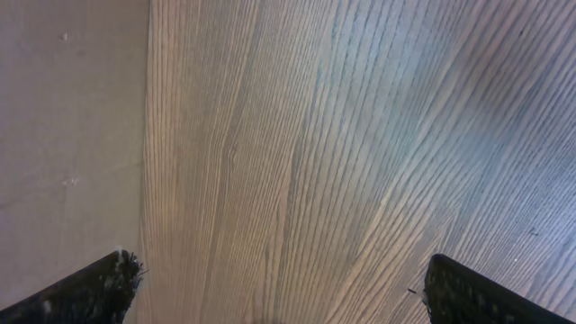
The camera depth at point 166,76 is 41.9 cm.
Straight-line distance, point 238,176 to point 495,300: 37.0 cm.
The Euclidean distance from point 29,94 to point 166,76 measures 15.8 cm.
Of point 238,176 and point 495,300, the camera is closer to point 495,300.
The distance from the camera to point 29,94 is 31.8 cm.
Point 249,181 has a depth from the camera of 41.2 cm.
The straight-line distance between point 339,134 and point 249,181 is 14.8 cm.
